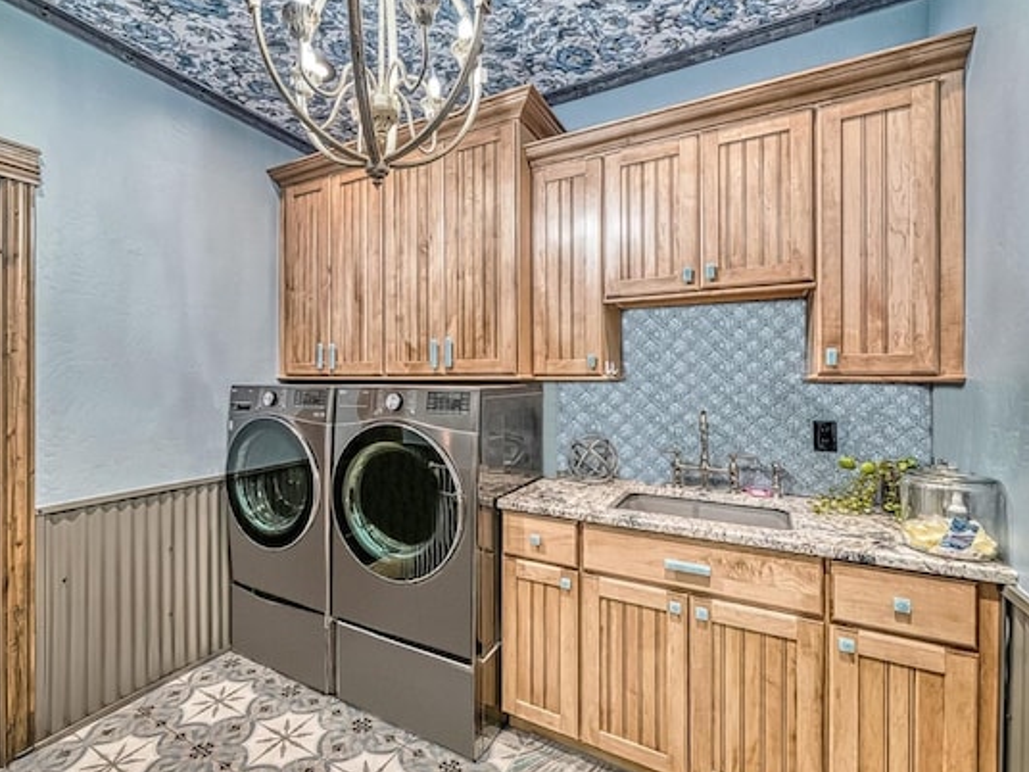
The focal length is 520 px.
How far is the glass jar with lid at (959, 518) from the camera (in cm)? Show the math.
Opposite edges: (900, 512), (1006, 512)
Physical size ~ 29.6 cm
Size in the image = 1006 - 900 = 106 px
Depth = focal length * physical size / size in the image = 520 * 29.6 / 106 = 145.2 cm
